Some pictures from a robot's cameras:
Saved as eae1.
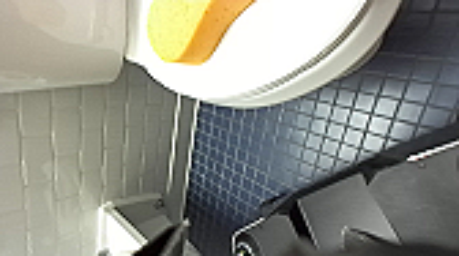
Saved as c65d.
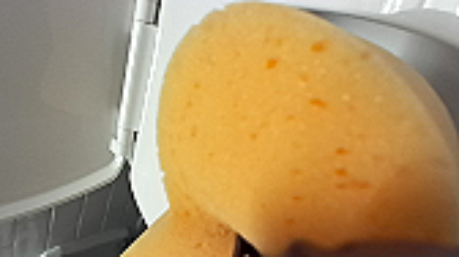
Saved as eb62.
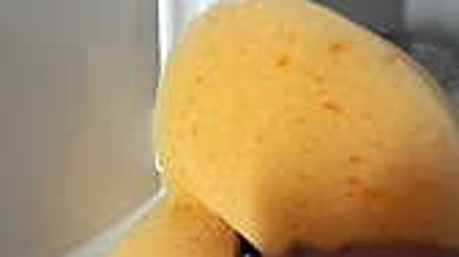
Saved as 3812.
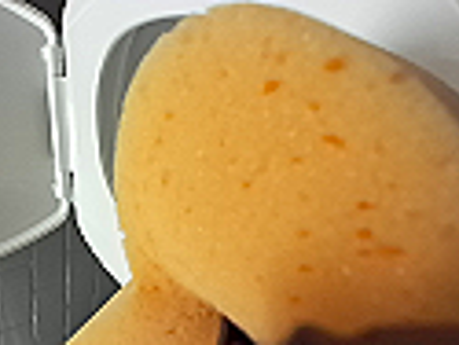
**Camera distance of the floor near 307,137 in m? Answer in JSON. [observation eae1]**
{"value_m": 0.778}

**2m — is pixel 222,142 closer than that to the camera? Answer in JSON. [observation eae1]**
{"value": true}

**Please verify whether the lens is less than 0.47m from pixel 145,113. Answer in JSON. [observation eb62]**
{"value": true}

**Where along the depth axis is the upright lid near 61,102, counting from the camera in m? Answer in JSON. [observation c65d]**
{"value_m": 0.282}

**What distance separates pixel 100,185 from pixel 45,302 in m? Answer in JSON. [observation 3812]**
{"value_m": 0.571}

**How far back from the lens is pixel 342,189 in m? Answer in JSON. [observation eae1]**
{"value_m": 0.502}

